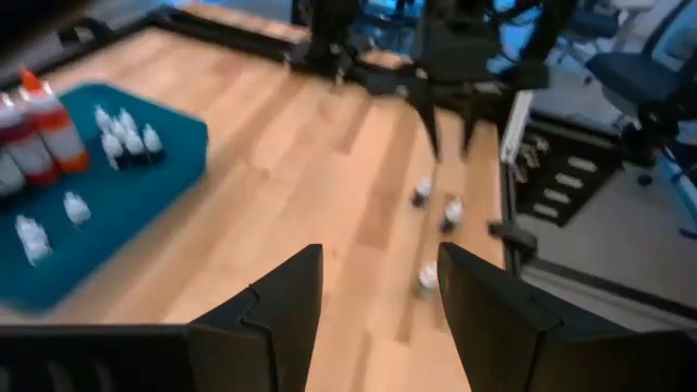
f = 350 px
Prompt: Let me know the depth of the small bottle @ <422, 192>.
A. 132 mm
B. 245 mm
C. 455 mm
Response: C. 455 mm

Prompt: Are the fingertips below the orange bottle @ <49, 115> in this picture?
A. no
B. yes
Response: B. yes

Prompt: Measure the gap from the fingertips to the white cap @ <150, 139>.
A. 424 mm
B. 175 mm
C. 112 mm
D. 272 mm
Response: A. 424 mm

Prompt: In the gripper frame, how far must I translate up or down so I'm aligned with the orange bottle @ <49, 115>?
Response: 12 mm up.

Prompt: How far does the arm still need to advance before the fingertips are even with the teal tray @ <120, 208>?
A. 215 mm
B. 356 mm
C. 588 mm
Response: A. 215 mm

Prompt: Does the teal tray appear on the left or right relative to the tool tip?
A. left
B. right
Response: A. left

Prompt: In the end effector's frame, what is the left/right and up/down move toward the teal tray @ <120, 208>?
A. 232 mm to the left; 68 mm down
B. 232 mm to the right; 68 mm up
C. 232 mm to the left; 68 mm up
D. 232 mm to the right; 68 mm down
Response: A. 232 mm to the left; 68 mm down

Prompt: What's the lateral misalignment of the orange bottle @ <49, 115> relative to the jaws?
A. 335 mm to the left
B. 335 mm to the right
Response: A. 335 mm to the left

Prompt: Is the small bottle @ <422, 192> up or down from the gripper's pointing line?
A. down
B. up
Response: A. down

